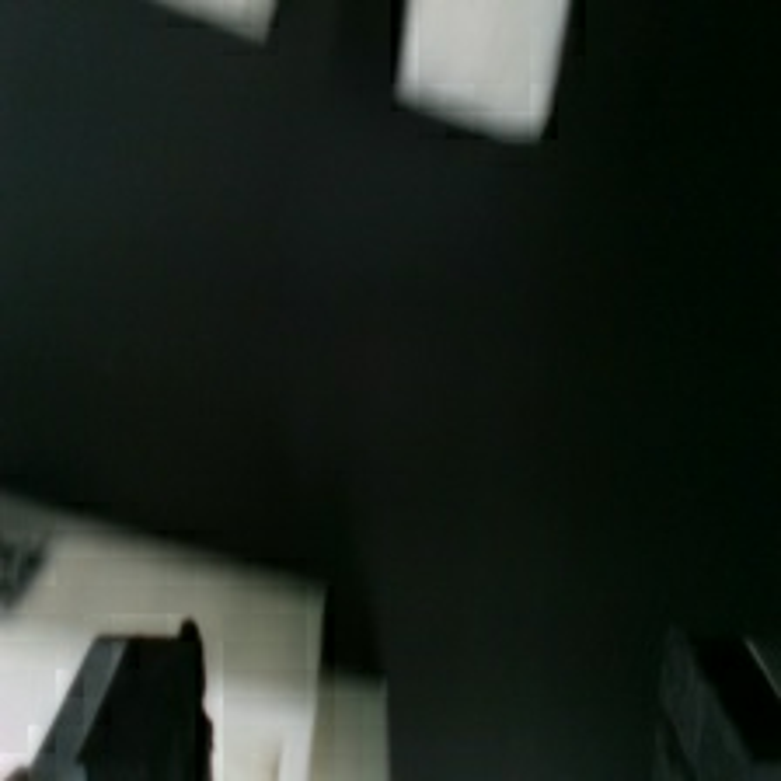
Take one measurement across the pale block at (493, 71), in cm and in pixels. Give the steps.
True size ≈ 3.3 cm
Edges: (395, 71), (559, 71)
Apparent size = 559 - 395 = 164 px
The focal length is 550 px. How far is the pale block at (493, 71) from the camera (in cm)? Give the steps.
Distance = focal length · true size / apparent size = 550 · 3.3 / 164 = 11.1 cm
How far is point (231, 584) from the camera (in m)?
0.15
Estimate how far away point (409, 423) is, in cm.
15.3
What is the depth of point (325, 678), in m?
0.16
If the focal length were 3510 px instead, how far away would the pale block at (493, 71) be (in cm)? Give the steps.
Distance = focal length · true size / apparent size = 3510 · 3.3 / 164 = 70.6 cm
